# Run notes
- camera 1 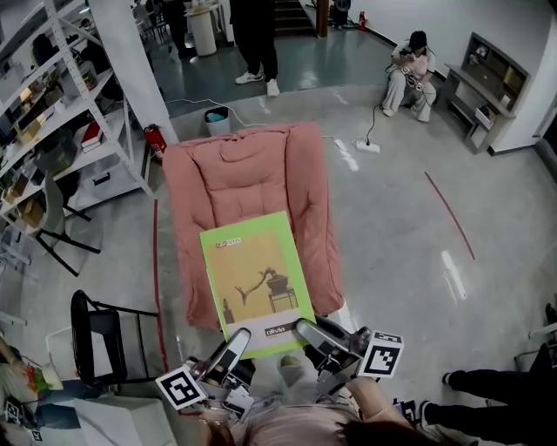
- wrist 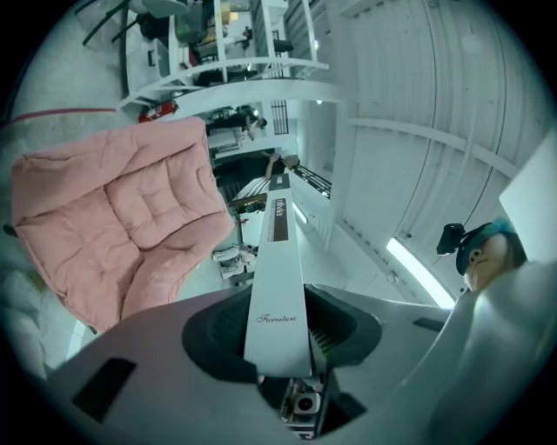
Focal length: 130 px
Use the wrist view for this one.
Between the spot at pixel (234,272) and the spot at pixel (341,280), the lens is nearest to the spot at pixel (234,272).
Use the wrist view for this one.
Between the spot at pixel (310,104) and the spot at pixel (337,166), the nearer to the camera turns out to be the spot at pixel (337,166).
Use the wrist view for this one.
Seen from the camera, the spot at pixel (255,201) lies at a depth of 3.77 meters.
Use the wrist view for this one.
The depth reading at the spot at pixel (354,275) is 2.70 meters.
